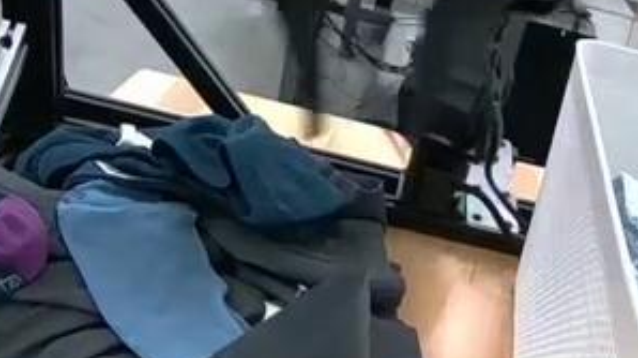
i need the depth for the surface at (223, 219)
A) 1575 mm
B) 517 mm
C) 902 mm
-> B
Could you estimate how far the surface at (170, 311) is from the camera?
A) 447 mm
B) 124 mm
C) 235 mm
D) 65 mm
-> A
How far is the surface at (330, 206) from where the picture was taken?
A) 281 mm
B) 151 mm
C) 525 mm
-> C
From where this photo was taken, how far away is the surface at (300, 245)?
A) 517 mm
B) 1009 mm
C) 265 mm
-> A
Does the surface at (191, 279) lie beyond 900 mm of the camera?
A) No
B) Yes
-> A
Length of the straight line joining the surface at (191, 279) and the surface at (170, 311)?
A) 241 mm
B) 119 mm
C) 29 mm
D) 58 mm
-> C
